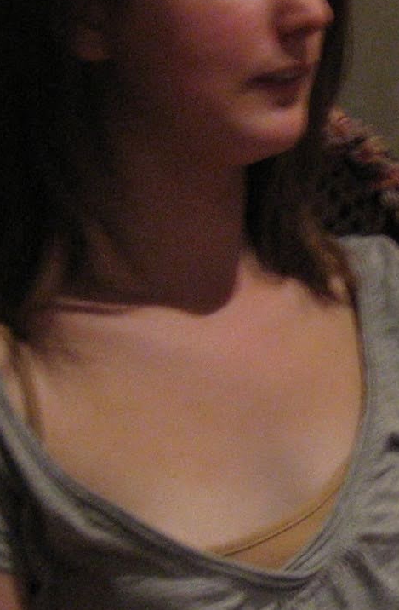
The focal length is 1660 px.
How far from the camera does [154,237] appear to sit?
1.14 metres

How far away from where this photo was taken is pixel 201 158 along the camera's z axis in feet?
3.67

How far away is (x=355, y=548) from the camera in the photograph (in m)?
1.04

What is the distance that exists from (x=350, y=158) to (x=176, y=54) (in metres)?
0.29

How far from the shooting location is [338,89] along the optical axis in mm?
1252

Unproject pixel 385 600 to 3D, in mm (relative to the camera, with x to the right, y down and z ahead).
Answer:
(119, 188, 1053)

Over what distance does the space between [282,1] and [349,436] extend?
0.29 meters

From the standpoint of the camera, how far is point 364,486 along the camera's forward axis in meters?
1.08

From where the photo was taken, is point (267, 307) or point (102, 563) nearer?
point (102, 563)

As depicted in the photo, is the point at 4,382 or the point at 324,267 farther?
the point at 324,267

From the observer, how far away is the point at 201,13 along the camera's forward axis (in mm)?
1068

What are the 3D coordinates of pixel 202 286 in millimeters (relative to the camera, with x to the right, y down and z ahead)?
(2, -13, 1160)

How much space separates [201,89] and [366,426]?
25cm

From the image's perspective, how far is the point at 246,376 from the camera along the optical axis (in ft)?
3.69

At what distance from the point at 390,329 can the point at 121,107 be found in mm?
252

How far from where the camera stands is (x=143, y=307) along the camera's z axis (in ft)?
3.70

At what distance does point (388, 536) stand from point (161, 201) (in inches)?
10.8

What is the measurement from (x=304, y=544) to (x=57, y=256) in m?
0.26

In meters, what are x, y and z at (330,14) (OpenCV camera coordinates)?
(0.09, -0.20, 1.12)

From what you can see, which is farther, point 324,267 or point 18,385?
point 324,267

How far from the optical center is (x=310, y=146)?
1249 millimetres
